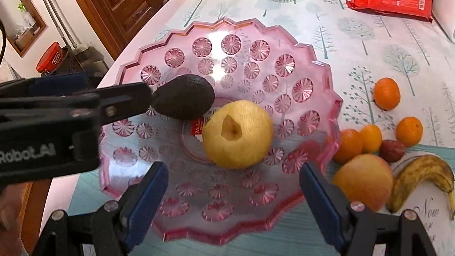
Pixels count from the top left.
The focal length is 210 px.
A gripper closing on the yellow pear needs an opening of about 6.4 centimeters.
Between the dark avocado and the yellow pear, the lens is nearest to the yellow pear.
